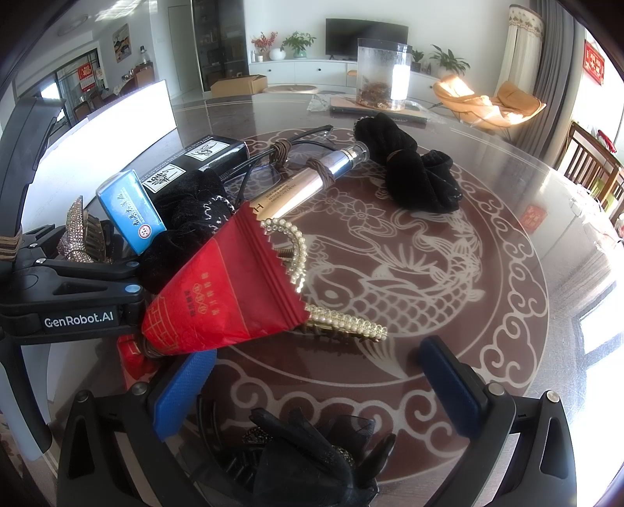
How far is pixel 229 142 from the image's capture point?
180 millimetres

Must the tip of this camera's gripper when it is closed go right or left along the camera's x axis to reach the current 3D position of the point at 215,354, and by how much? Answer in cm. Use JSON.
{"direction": "left", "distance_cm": 4.8}

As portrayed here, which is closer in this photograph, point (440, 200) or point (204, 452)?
point (204, 452)

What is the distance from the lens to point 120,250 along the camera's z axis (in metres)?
0.116

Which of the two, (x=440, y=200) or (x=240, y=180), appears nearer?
(x=440, y=200)

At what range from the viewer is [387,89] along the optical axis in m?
0.281

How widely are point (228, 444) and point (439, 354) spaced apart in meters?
0.104

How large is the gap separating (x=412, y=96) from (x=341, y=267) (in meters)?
2.694

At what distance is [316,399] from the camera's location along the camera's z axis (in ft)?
0.326

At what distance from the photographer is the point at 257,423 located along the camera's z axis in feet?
0.242

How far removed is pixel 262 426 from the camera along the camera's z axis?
0.241ft

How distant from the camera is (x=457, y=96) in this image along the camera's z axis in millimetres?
1263

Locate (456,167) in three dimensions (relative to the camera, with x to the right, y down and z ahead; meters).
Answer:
(0.162, -0.115, 0.225)

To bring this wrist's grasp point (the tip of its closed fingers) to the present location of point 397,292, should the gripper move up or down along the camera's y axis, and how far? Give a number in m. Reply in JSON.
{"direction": "up", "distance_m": 0.022}

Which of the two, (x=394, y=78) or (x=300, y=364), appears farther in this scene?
(x=394, y=78)

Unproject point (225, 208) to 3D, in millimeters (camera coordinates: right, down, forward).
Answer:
(-55, -36, 135)

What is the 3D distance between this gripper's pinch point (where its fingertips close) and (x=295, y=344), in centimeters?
1.8

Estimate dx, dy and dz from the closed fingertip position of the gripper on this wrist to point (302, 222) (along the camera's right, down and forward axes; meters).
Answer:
(-0.010, -0.068, 0.036)

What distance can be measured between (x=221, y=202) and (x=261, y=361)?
0.095m

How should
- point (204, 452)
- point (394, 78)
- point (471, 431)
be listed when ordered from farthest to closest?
point (394, 78) > point (204, 452) > point (471, 431)

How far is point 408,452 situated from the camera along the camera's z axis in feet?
0.266

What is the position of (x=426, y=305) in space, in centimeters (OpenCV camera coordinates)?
(6.4, 2.2, 12.7)

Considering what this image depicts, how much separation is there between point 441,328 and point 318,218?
109 millimetres

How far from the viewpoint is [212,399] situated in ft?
0.317

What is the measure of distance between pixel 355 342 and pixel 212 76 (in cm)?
365.8

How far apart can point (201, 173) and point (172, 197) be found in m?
0.028

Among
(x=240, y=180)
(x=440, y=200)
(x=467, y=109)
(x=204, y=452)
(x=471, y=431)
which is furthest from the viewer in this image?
(x=467, y=109)
